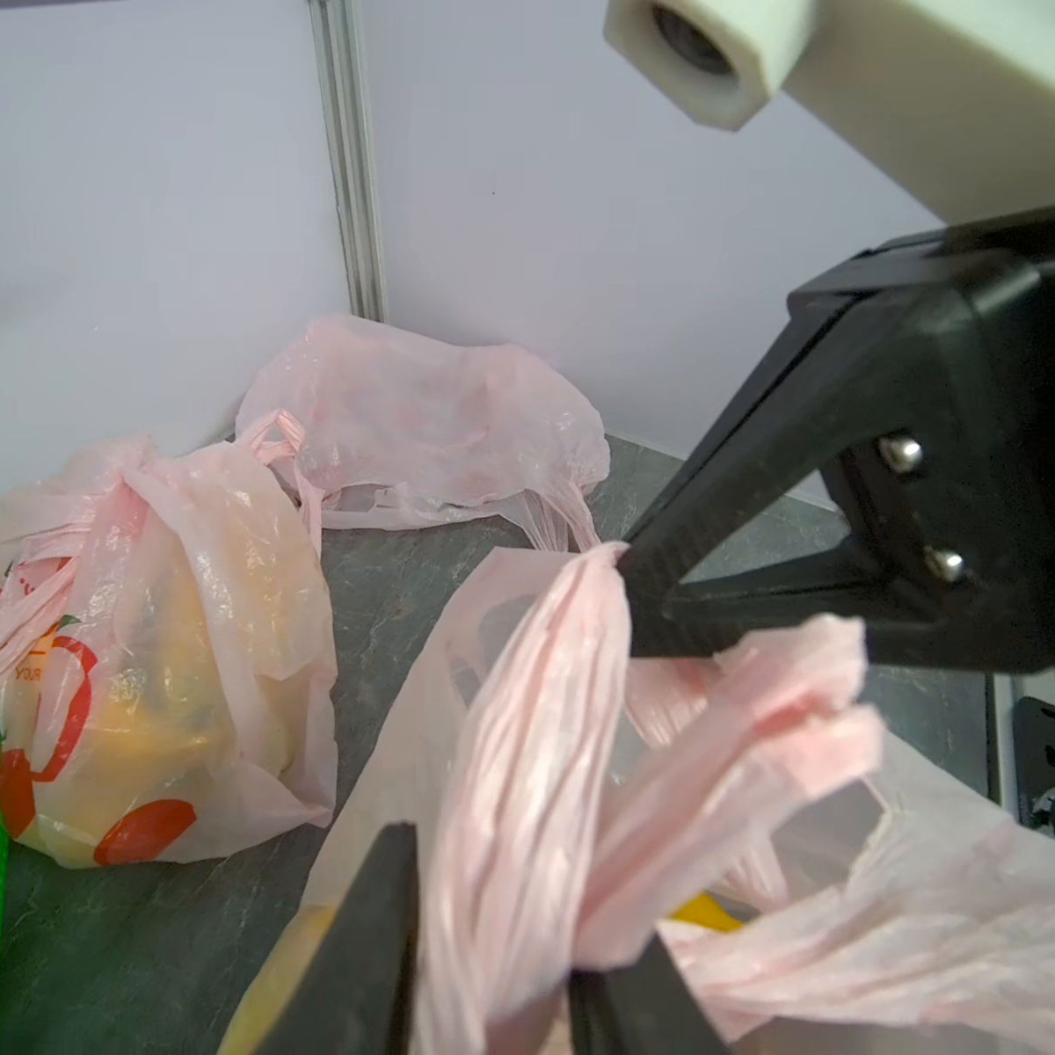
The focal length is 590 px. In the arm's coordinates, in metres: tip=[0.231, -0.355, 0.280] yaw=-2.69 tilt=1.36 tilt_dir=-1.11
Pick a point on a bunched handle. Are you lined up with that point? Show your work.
Bunched handle: pixel (530, 731)
Spot straight below the gripper: (476, 855)
Error right in the picture ~ 0.007 m
Error up in the picture ~ 0.002 m
Picture right, in the arm's axes = (cos(yaw), sin(yaw)) = (cos(-2.69), sin(-2.69)) = (-0.900, -0.436)
Picture up, in the arm's axes = (-sin(yaw), cos(yaw)) = (0.436, -0.900)
Move = error right * picture right + error up * picture up = 0.007 * (-0.900, -0.436) + 0.002 * (0.436, -0.900) = (-0.005, -0.005) m
Target = tip + move = (0.231, -0.355) + (-0.005, -0.005) = (0.226, -0.360) m
Length of the move = sqrt((-0.005)**2 + (-0.005)**2) = 0.007 m
Lined up (within 0.02 m)? 0.007 < 0.02, so yes
